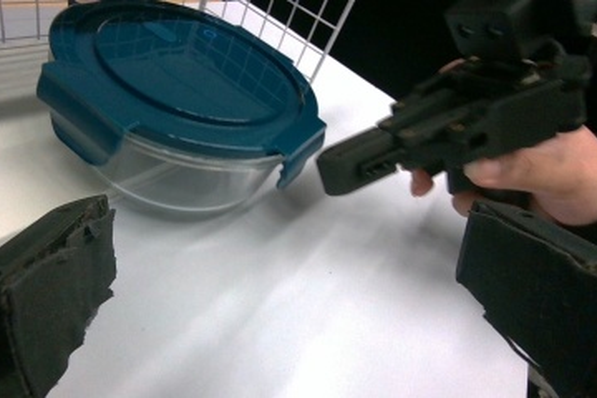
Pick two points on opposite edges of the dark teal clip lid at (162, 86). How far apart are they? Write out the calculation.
True span ~ 14.2 cm
Opposite edges: (42, 72), (317, 106)
Apparent span = sqrt((317 - 42)**2 + (106 - 72)**2) = 277 px
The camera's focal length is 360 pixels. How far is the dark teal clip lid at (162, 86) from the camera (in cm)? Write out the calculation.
Distance from the camera = focal length * true span / apparent span = 360 * 14.2 / 277 = 18.5 cm
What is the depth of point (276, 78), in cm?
22.2
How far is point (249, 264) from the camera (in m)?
0.22
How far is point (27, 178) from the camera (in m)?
0.19
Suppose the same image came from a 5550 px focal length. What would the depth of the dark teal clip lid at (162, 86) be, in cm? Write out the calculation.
Distance from the camera = focal length * true span / apparent span = 5550 * 14.2 / 277 = 284.5 cm
